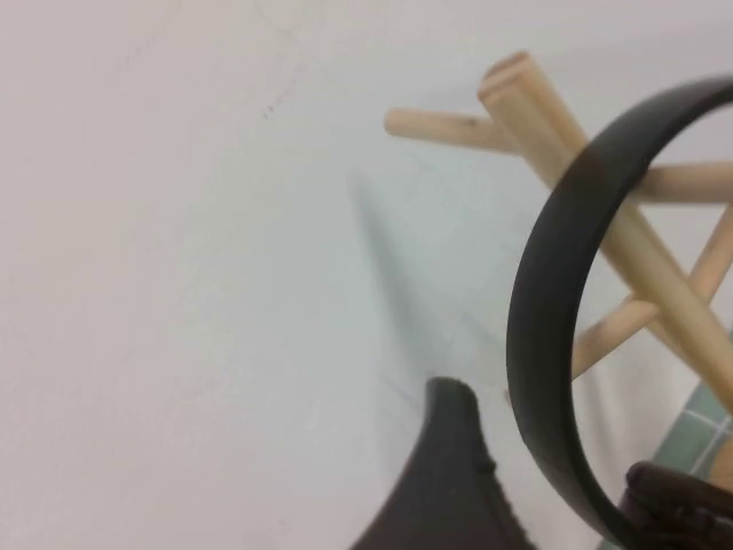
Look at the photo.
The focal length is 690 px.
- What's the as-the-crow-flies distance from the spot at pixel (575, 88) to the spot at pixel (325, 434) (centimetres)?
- It's about 23.0 cm.
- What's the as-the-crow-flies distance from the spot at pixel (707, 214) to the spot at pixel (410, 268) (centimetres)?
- It's about 22.9 cm.
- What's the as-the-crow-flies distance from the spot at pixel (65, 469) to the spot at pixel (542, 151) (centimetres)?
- It's about 23.2 cm.
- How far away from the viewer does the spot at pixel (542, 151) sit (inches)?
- The depth is 8.6 in.
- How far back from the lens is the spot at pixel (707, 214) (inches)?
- It's roughly 18.0 in from the lens.
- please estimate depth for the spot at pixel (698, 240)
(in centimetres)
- 45.7 cm or so.
